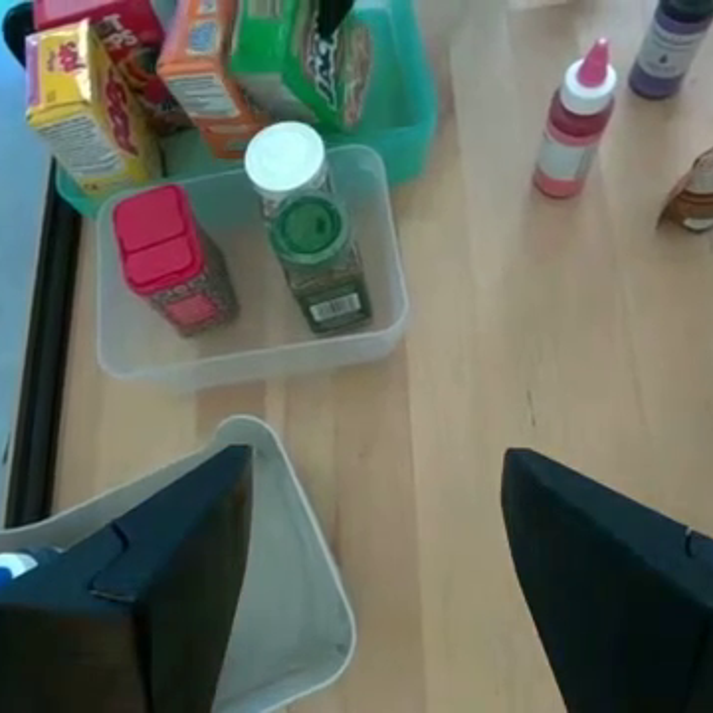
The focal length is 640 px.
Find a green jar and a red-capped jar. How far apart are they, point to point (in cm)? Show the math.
Green jar: at (313, 240), depth: about 33.4 cm
Red-capped jar: at (173, 256), depth: about 37.3 cm
Gap across the image: about 8.2 cm
Depth gap = 37.3 - 33.4 = 3.9 cm
Distance = sqrt(gap across the image^2 + depth gap^2) = sqrt(8.2^2 + 3.9^2) = 9.1 cm
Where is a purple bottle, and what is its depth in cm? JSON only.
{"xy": [660, 60], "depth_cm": 41.6}
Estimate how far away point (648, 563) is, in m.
0.07
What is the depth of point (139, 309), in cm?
45.4
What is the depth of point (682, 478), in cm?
36.9
